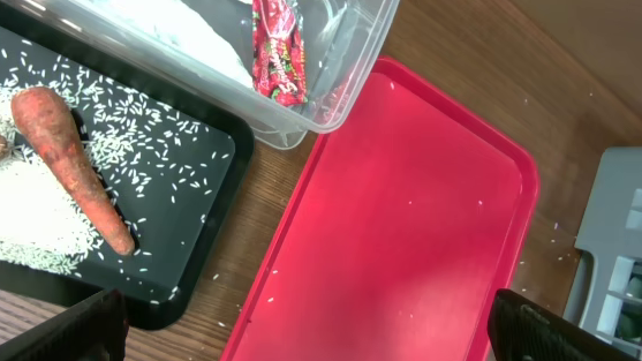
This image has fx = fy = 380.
Horizontally, the black tray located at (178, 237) is offset from the gripper to the left.
Depth-wise, along the approach, the black tray lies in front of the fingers by 21 cm.
The forward offset of the carrot located at (42, 115) from the gripper's fingertips along the approach axis is 19 cm.
